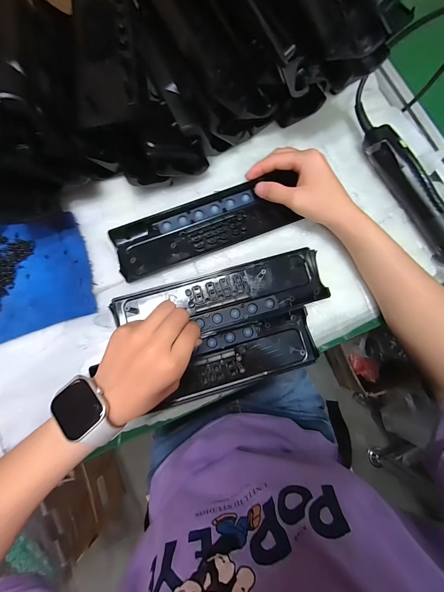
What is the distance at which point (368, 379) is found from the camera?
2.935 ft

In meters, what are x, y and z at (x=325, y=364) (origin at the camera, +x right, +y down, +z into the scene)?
(0.423, 0.281, 1.081)

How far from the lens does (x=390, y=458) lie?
919 mm

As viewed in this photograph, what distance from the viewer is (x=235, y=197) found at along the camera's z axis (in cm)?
34.3

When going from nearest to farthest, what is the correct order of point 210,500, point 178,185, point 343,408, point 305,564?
1. point 305,564
2. point 210,500
3. point 178,185
4. point 343,408

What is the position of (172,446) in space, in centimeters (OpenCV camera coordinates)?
(-8.3, 25.2, 44.1)

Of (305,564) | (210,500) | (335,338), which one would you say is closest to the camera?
(305,564)

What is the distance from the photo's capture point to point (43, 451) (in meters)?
0.223

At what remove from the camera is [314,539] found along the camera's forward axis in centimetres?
19.5

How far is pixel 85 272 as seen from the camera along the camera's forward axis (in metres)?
0.324

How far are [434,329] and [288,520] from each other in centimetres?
23.4

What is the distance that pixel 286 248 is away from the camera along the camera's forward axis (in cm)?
33.3

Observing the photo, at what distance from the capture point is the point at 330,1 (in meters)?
0.256

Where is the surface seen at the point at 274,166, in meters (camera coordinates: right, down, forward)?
(0.062, -0.154, 0.312)

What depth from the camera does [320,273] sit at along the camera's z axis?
325 mm

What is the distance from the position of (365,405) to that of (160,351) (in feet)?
3.620

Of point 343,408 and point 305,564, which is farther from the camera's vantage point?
point 343,408

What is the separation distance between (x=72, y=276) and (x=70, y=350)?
3.49 inches

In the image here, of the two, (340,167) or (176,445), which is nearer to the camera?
(340,167)

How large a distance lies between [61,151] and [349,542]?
17.41 inches

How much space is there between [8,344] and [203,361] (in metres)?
0.227

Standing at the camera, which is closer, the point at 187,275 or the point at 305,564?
the point at 305,564

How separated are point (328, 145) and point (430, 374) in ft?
1.030
